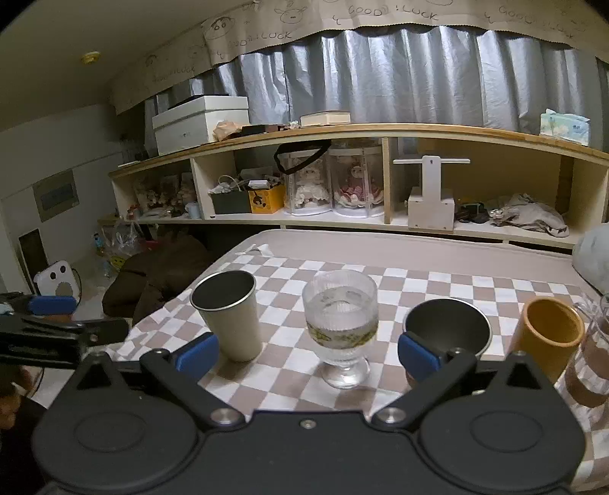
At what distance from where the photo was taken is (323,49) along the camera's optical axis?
851 mm

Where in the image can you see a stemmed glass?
(341, 325)

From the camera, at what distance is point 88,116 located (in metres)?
1.519

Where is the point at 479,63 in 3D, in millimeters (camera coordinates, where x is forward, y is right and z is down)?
(679, 595, -705)

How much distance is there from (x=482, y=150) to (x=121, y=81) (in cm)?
203.1

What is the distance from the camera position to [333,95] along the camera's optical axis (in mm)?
939

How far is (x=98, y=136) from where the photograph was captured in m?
1.680

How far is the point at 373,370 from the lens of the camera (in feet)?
1.059

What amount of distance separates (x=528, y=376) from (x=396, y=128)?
0.715 metres

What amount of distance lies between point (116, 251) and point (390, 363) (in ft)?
4.656

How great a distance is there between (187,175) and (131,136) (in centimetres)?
143.0

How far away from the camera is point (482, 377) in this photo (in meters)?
0.075

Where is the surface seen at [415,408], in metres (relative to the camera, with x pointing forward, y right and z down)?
(0.058, 0.025, 0.034)

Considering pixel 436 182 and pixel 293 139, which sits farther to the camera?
pixel 293 139

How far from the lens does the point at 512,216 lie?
27.22 inches

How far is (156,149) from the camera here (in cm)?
106.3

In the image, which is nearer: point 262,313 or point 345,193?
point 262,313

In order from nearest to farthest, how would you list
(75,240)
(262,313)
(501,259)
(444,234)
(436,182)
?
(262,313) < (501,259) < (436,182) < (444,234) < (75,240)
